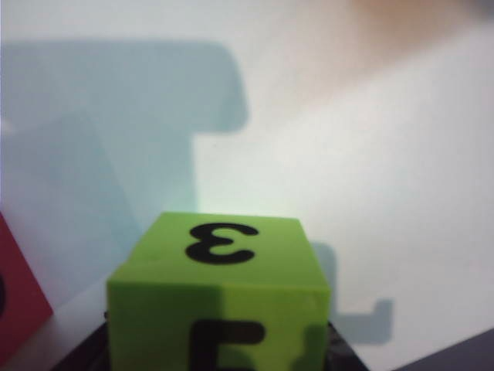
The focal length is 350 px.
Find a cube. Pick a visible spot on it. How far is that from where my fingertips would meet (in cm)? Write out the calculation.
Where the fingertips would meet: pixel (219, 327), depth ~ 9.5 cm
Cube: pixel (219, 309), depth ~ 7.8 cm
Forward = object depth - fingertip depth = 7.8 - 9.5 = -1.7 cm
Right of the fingertips ~ 0.2 cm
Down from the fingertips ~ -1.1 cm
Distance = sqrt(forward**2 + right**2 + down**2) = sqrt((-1.7)**2 + 0.2**2 + (-1.1)**2) = 2.0 cm
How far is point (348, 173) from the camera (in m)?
0.12
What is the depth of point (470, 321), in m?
0.14
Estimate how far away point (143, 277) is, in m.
0.08
